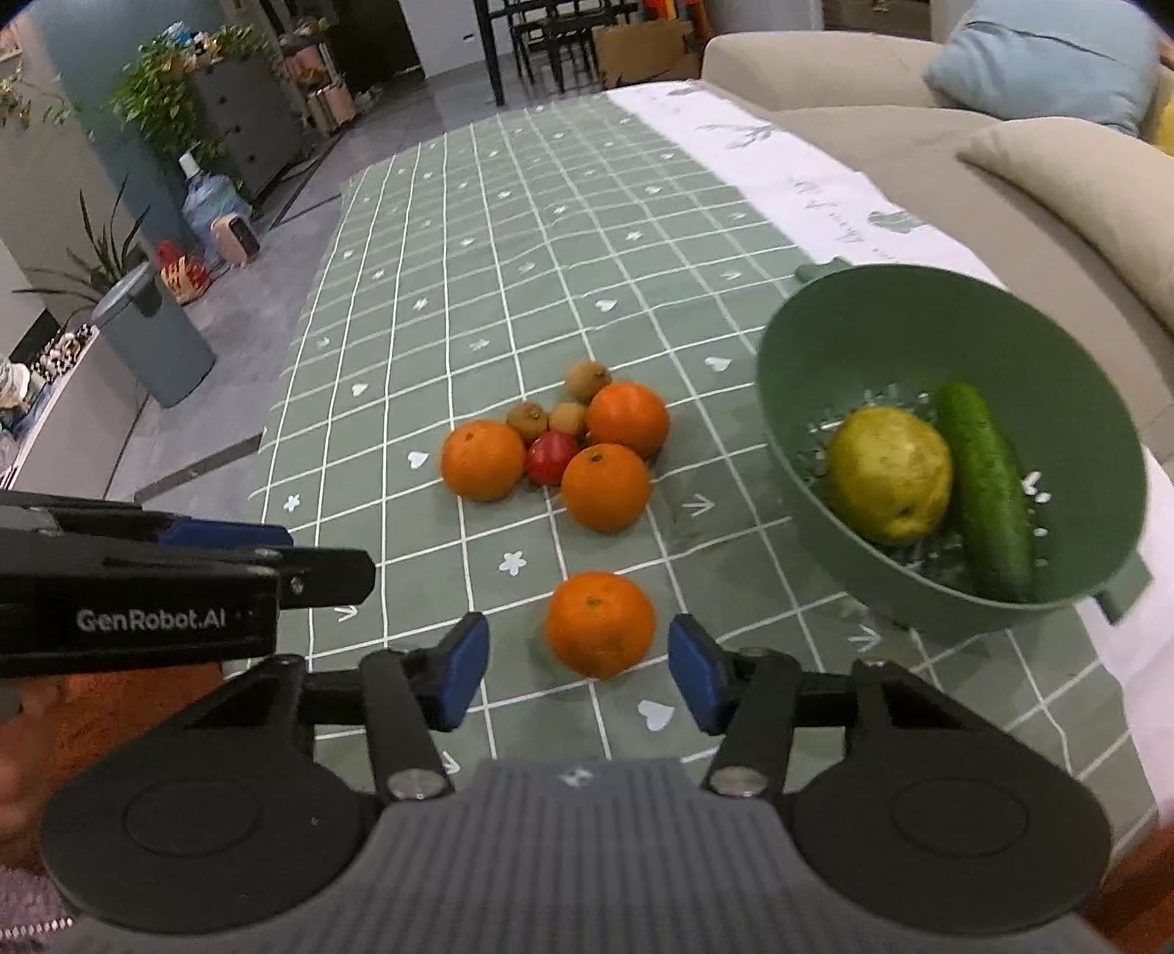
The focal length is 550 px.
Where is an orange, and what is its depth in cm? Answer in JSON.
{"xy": [601, 621], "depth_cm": 21.3}
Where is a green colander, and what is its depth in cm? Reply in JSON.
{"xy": [910, 329], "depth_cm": 25.5}
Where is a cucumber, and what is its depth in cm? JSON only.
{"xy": [988, 501], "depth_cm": 19.1}
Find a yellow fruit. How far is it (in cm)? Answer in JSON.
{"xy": [890, 468], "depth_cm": 19.8}
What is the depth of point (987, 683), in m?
0.19
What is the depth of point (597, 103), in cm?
75.9
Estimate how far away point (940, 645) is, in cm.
20.4
